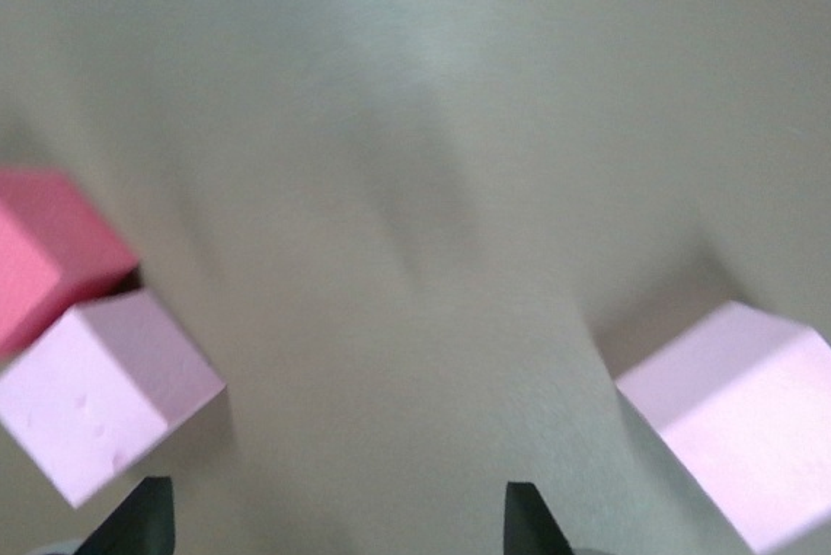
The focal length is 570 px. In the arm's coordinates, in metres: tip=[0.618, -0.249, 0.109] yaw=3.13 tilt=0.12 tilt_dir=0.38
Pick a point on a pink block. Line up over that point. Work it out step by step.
Pink block: pixel (8, 246)
Going straight down, the gripper lands at: (379, 394)
Error right in the image ≈ -0.143 m
Error up in the image ≈ 0.075 m
Image right, in the arm's axes = (cos(yaw), sin(yaw)) = (cos(3.13), sin(3.13)) = (-1.000, 0.012)
Image up, in the arm's axes = (-sin(yaw), cos(yaw)) = (-0.012, -1.000)
Move = error right × image right + error up × image up = -0.143 × (-1.000, 0.012) + 0.075 × (-0.012, -1.000) = (0.142, -0.077) m
Target = tip + move = (0.618, -0.249) + (0.142, -0.077) = (0.760, -0.326) m
Length of the move = √(0.142² + (-0.077)²) = 0.162 m
Lined up to begin with (within 0.02 m)? 0.162 ≥ 0.02, so no
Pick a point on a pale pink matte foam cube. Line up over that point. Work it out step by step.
Pale pink matte foam cube: pixel (738, 394)
Going straight down, the gripper lands at: (379, 394)
Error right in the image ≈ 0.134 m
Error up in the image ≈ 0.022 m
Image right, in the arm's axes = (cos(yaw), sin(yaw)) = (cos(3.13), sin(3.13)) = (-1.000, 0.012)
Image up, in the arm's axes = (-sin(yaw), cos(yaw)) = (-0.012, -1.000)
Move = error right × image right + error up × image up = 0.134 × (-1.000, 0.012) + 0.022 × (-0.012, -1.000) = (-0.134, -0.020) m
Target = tip + move = (0.618, -0.249) + (-0.134, -0.020) = (0.484, -0.269) m
Length of the move = √((-0.134)² + (-0.020)²) = 0.135 m
Lined up to begin with (within 0.02 m)? 0.135 ≥ 0.02, so no
